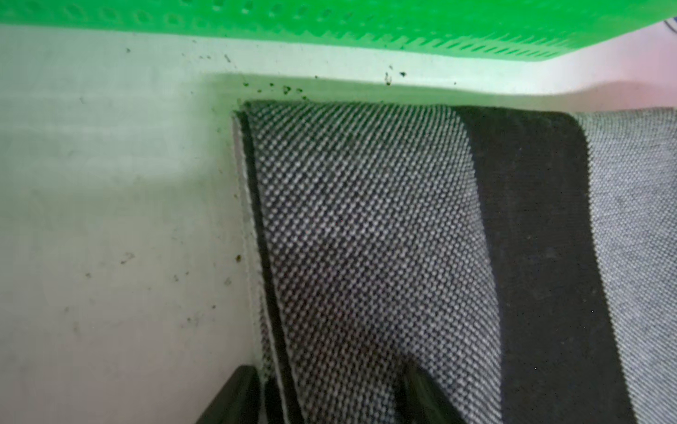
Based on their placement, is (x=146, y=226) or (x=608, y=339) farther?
(x=608, y=339)

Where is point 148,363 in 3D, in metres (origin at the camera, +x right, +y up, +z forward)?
(-0.053, -0.040, 0.087)

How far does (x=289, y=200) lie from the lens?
84 millimetres

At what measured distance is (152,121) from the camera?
0.094 metres

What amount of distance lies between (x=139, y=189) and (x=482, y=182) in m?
0.112

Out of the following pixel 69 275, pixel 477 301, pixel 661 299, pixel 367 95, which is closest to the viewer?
pixel 69 275

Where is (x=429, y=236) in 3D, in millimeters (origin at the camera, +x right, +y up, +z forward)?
(28, -7, 99)

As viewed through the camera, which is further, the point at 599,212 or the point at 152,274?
the point at 599,212

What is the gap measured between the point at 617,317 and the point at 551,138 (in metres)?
0.078

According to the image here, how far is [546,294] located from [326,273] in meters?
0.093

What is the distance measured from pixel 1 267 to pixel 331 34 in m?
0.115

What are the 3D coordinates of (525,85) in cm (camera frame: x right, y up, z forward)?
(9.9, 6.3, 16.9)

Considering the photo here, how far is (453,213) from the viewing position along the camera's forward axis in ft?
0.342

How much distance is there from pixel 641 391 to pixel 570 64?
0.531ft

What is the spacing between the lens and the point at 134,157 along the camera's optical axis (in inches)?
3.58

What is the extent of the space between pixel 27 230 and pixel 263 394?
0.073 metres

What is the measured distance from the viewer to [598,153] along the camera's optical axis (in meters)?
0.144

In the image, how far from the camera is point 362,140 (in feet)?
0.313

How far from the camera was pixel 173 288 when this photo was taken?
9.1 cm

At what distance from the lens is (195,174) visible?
0.319 ft

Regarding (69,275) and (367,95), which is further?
(367,95)

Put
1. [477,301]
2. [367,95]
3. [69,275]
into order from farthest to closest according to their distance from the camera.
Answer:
[367,95] → [477,301] → [69,275]

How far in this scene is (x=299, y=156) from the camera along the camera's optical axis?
0.286 ft
